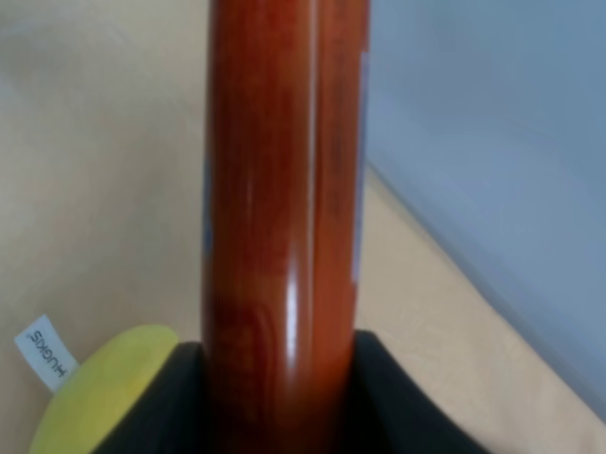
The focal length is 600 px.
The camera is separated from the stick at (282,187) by 3.7 in.
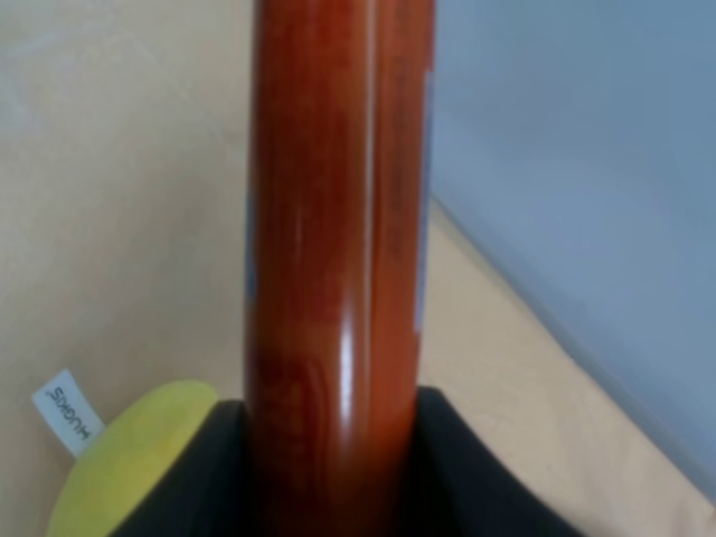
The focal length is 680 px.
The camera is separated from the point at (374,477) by 3.9 in.
